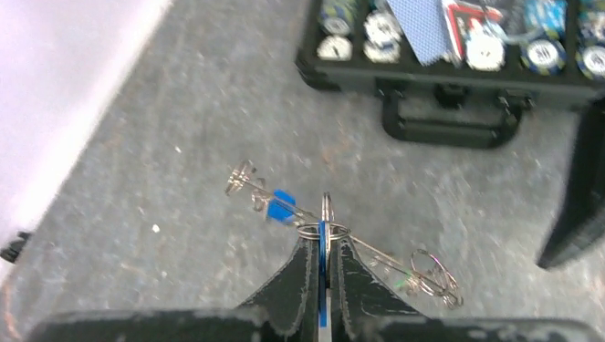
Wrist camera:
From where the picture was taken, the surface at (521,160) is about 398 mm away.
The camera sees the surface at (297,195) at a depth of 445 mm.
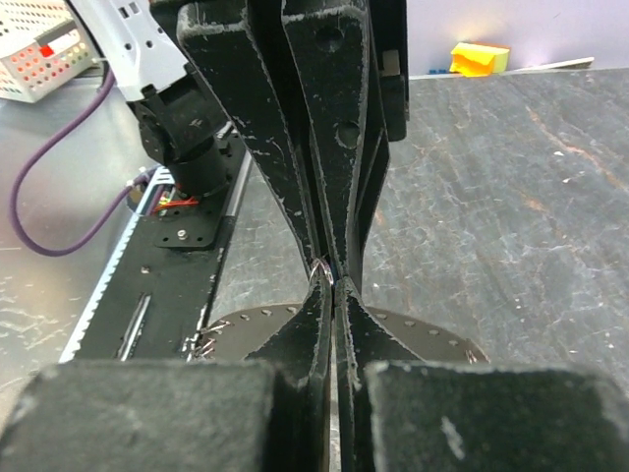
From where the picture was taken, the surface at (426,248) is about 432 mm away.
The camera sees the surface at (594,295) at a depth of 371 mm.
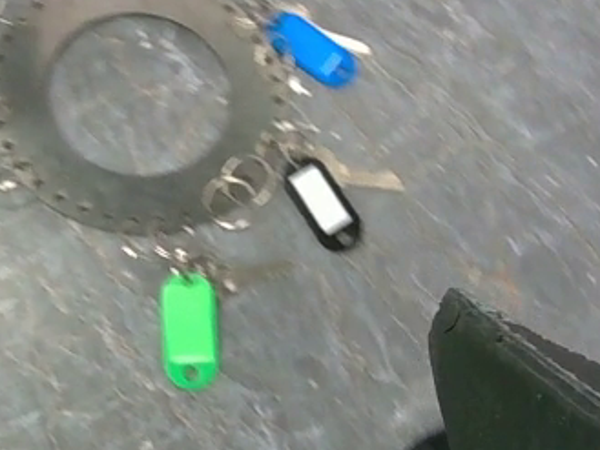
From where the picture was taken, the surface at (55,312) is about 317 mm away.
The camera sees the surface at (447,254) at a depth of 374 mm.
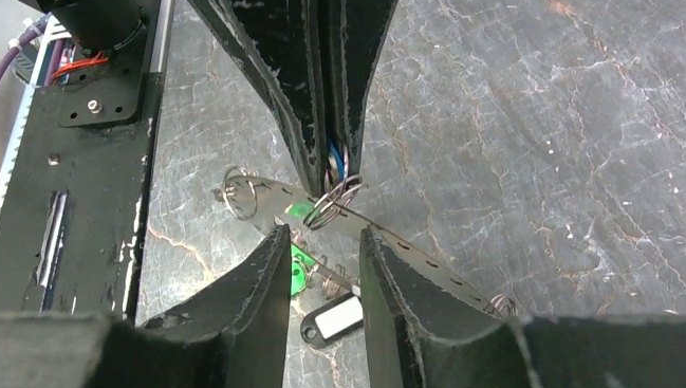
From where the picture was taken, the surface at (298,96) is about 107 mm away.
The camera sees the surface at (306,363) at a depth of 278 mm.
